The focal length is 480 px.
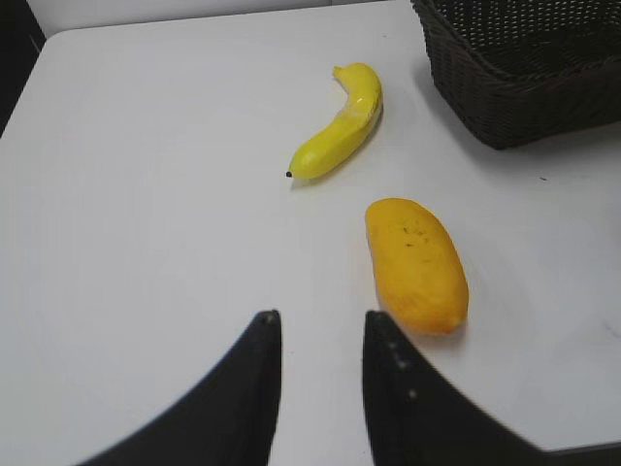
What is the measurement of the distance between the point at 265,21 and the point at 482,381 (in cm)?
48.2

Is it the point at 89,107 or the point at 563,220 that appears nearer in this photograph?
the point at 563,220

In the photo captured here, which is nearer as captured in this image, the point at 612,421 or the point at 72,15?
the point at 612,421

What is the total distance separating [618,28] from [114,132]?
56.0 cm

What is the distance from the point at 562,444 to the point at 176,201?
1.097 ft

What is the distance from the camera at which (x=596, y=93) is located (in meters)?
0.40

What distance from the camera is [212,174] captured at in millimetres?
437

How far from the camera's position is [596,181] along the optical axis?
16.39 inches

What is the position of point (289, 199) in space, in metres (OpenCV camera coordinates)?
(-0.018, -0.015, 0.416)

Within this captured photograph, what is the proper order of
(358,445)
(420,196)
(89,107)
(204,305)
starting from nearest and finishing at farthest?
(358,445) → (204,305) → (420,196) → (89,107)

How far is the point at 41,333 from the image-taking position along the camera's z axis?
0.34 metres

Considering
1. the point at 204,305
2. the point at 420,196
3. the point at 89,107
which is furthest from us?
the point at 89,107

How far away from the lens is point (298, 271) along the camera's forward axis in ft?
1.21

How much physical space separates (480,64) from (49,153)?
395 millimetres

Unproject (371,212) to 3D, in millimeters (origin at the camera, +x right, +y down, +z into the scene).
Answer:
(46, -4, 366)

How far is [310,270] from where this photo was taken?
1.211ft

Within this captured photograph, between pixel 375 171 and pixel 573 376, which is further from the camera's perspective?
pixel 375 171

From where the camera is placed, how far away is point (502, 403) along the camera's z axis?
0.31 m

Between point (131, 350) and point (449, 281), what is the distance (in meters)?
0.22

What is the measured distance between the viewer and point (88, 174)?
44.0 centimetres

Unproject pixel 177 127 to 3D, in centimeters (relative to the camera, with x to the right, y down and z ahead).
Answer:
(-13.4, -9.0, 47.9)

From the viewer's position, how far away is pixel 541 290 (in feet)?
1.16

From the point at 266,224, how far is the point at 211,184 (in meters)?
0.07
